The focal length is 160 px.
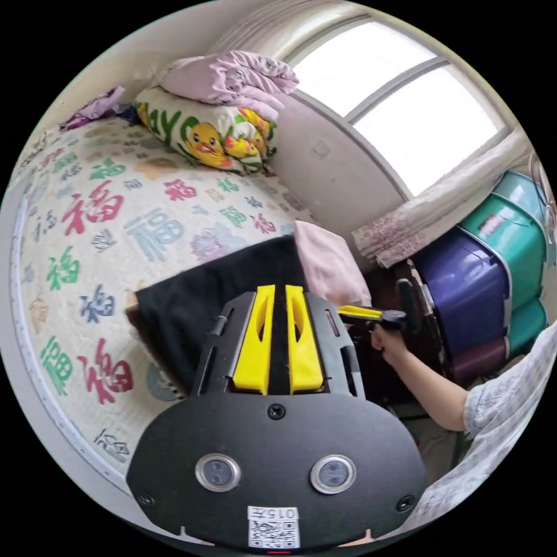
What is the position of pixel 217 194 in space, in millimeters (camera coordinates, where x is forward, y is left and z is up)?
(575, 257, 363)

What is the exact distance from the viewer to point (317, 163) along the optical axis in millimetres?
837

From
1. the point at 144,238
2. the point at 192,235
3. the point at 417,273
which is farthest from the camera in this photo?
the point at 417,273

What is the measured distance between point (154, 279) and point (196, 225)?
225mm

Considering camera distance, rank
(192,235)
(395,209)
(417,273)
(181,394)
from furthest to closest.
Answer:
(395,209) > (417,273) > (192,235) > (181,394)

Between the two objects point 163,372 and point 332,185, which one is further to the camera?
point 332,185

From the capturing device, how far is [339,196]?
0.897 m

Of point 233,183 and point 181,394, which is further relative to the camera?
point 233,183

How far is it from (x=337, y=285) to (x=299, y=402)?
0.489 metres

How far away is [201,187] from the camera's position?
1.766 feet

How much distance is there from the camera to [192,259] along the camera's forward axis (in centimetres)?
39.5

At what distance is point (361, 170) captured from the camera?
2.477 ft

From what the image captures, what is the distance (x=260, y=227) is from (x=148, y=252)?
0.434m

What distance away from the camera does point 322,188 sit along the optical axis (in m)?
0.917

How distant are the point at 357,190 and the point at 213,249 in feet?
2.936

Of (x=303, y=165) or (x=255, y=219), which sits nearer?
(x=255, y=219)

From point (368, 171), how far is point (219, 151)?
81.1 cm

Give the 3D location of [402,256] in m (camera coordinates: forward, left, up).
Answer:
(0.716, -0.647, 0.144)

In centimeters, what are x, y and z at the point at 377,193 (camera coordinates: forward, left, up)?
(78.1, -57.8, 53.8)

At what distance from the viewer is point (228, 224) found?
53.6cm

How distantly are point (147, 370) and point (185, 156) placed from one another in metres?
0.863

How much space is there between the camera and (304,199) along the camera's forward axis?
100.2 cm

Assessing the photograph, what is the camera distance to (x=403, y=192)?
2.378 feet
